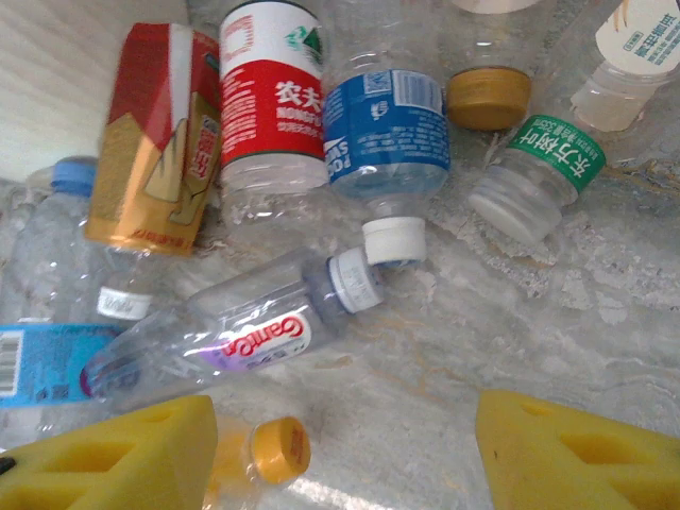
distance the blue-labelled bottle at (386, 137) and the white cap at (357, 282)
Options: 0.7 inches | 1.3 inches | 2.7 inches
2.7 inches
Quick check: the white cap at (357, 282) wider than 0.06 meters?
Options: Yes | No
No
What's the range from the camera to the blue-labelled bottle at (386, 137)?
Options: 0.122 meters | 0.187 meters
0.187 meters
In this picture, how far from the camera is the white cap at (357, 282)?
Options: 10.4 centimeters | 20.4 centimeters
20.4 centimeters
